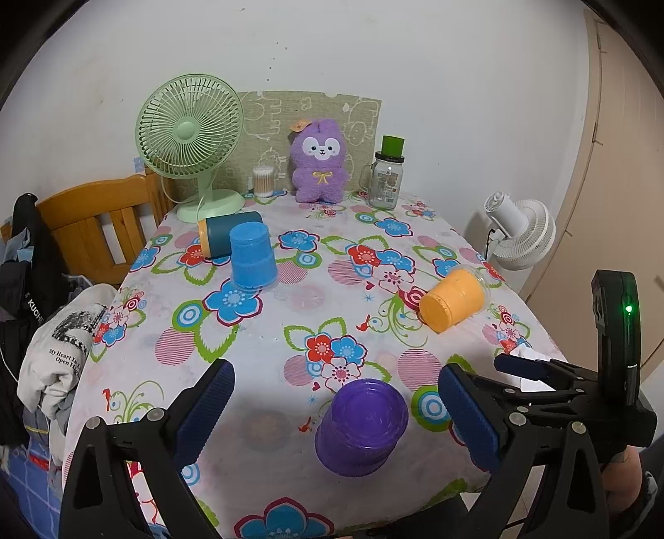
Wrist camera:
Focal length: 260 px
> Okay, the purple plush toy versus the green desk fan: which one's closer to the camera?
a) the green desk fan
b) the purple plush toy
a) the green desk fan
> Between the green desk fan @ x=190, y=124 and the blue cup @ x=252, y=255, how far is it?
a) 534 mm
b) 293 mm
b) 293 mm
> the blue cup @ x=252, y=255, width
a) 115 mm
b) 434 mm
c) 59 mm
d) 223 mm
c) 59 mm
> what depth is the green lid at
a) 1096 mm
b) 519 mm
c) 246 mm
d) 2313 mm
b) 519 mm
